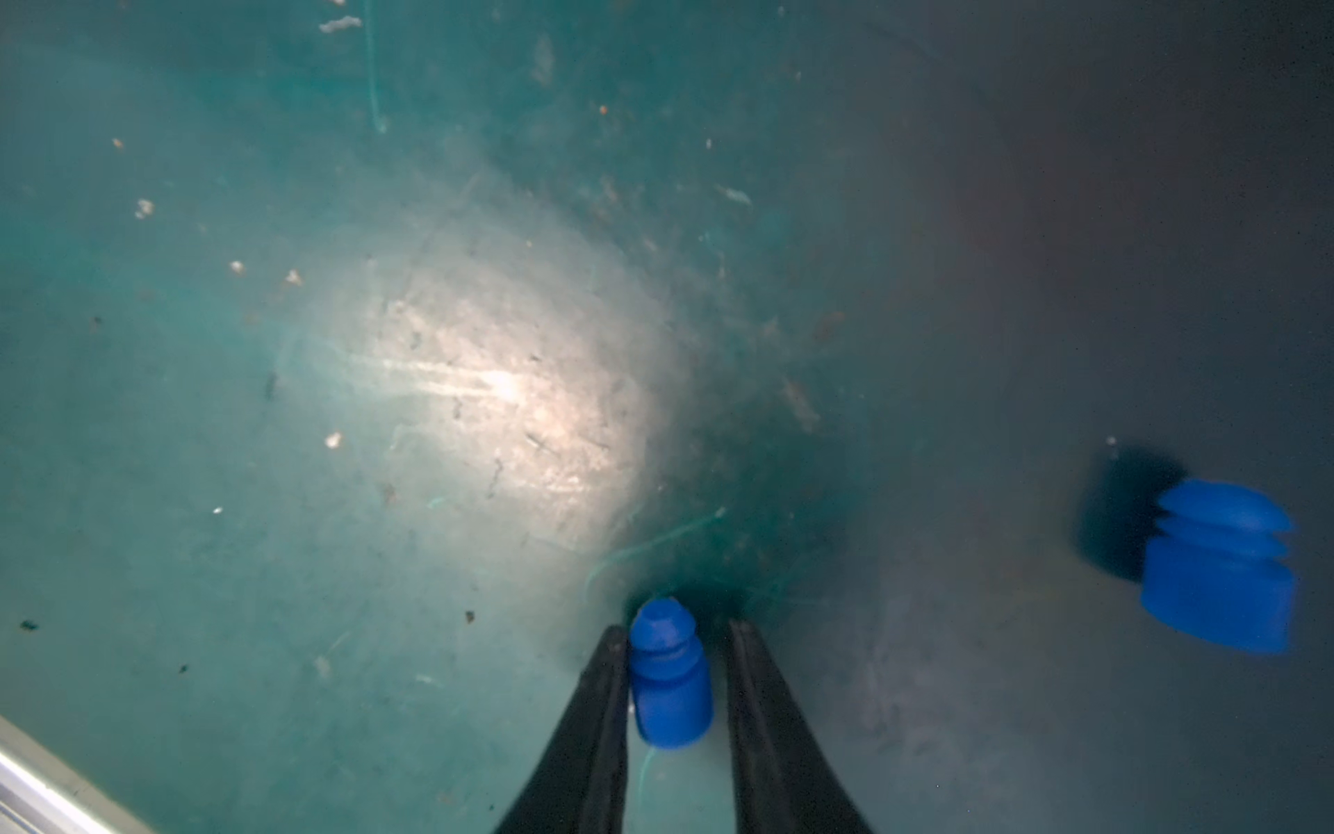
Input: Ignore everything else; how wide is the blue stopper at [669, 667]? I need it in inches. Tell me briefly.
Output: Approximately 0.6 in.
Input: Please tell me the depth of the blue stopper at [669, 667] as seen from the camera. I need it in inches. Tell me briefly.
Output: 3.4 in, roughly.
